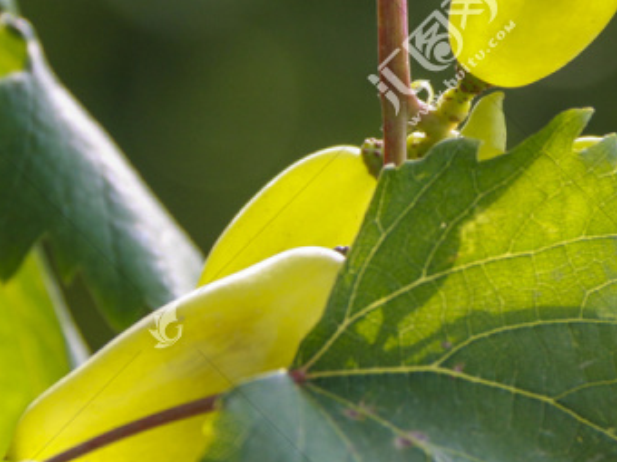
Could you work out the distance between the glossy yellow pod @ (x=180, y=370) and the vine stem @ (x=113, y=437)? around 0.9cm
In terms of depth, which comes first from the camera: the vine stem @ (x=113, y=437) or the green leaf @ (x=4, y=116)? the vine stem
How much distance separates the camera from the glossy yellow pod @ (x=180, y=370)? around 19.6cm
